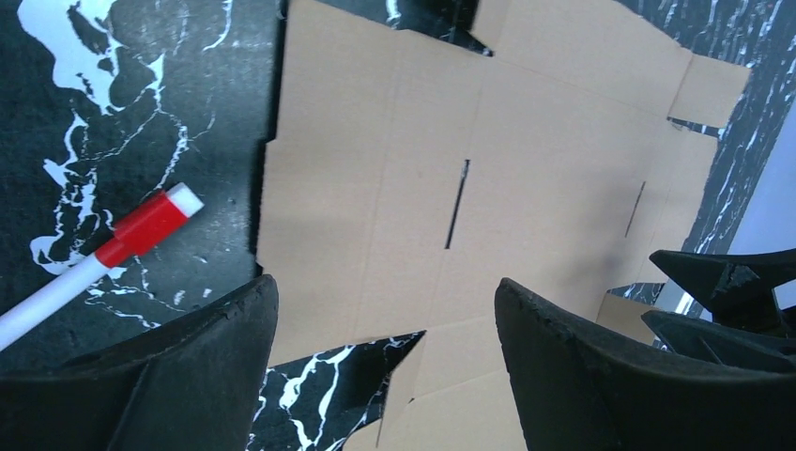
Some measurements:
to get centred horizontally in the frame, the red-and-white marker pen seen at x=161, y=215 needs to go right.
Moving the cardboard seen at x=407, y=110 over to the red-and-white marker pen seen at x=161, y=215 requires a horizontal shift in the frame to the left.
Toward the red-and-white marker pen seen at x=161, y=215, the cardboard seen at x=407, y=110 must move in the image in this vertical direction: down.
